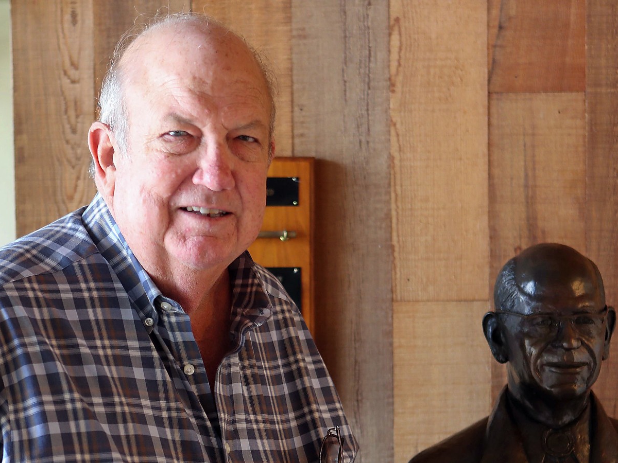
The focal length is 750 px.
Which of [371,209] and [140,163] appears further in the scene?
[371,209]

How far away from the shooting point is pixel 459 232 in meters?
1.65

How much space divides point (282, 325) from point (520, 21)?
35.8 inches

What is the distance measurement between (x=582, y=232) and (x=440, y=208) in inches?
12.4

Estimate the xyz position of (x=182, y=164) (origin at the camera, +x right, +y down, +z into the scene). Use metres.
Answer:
(-0.16, -0.08, 0.93)

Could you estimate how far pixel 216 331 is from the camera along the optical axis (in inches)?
43.5

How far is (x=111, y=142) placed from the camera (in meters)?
0.99

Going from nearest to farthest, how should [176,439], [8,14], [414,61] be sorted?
[176,439]
[414,61]
[8,14]

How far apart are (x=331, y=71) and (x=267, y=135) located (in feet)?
2.16

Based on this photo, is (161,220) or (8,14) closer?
(161,220)

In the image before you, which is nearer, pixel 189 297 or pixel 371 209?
pixel 189 297

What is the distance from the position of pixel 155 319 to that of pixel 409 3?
3.31 feet

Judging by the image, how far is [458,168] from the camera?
5.42 feet

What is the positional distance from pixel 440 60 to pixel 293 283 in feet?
1.91

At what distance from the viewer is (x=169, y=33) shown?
0.96m

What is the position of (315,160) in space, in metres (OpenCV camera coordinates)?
(0.02, -0.16, 1.64)

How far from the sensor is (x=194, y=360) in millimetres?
962

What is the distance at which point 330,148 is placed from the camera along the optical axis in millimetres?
1644

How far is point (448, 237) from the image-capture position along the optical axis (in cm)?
165

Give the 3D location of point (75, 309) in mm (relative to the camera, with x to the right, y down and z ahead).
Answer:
(-287, 96, 906)

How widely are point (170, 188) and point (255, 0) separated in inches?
32.7

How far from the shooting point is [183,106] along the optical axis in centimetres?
92

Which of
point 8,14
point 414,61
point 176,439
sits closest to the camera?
point 176,439
